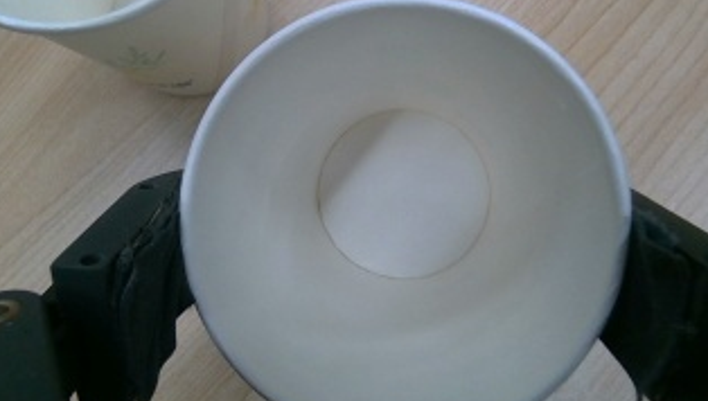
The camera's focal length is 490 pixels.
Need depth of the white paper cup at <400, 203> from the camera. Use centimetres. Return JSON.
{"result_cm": 13.1}
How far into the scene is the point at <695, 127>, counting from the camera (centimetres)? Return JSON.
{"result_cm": 16.8}
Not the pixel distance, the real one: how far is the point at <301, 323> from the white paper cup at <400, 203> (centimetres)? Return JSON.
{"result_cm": 4.9}
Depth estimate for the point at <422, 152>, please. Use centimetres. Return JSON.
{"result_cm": 12.7}
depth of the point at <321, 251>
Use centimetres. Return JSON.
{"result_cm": 12.3}
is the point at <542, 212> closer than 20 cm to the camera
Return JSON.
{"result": true}
